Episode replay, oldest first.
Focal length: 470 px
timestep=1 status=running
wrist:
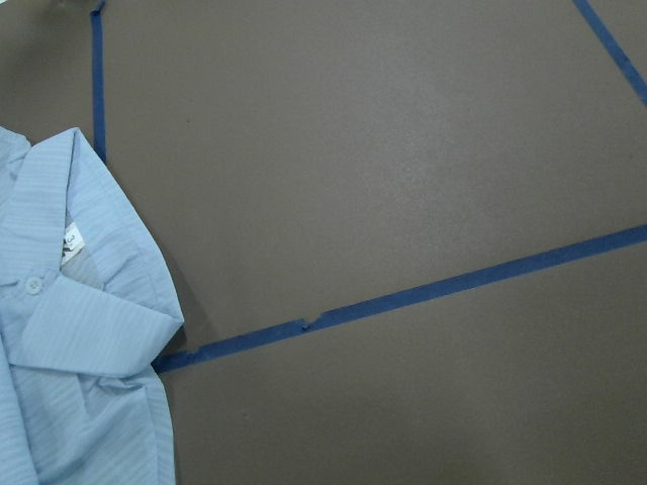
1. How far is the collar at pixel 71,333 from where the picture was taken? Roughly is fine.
12 inches.
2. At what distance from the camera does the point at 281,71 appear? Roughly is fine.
15 inches.
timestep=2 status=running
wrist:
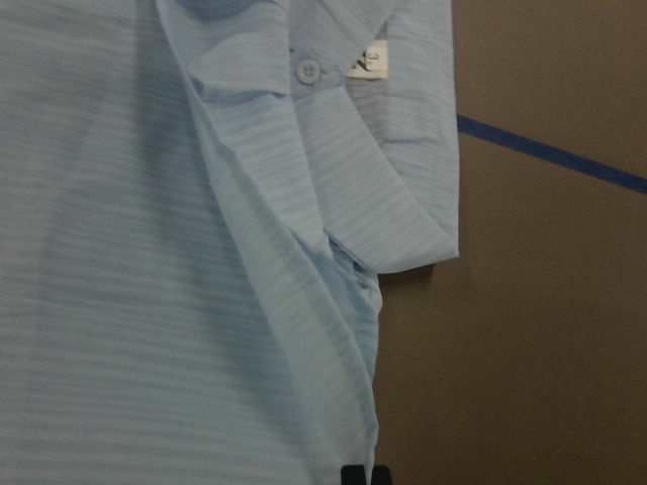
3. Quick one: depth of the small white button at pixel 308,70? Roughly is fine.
9 inches.
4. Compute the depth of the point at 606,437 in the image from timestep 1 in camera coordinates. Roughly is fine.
10 inches.
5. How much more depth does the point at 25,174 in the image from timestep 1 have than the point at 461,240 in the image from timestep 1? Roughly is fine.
3 inches.
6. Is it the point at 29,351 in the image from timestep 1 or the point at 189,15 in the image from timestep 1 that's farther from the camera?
The point at 189,15 in the image from timestep 1.
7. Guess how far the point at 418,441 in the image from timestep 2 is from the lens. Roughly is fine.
8 inches.
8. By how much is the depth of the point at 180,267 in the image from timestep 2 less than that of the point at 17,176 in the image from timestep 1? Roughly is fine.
7 inches.
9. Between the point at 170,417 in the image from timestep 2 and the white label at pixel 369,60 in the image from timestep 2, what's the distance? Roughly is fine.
8 inches.
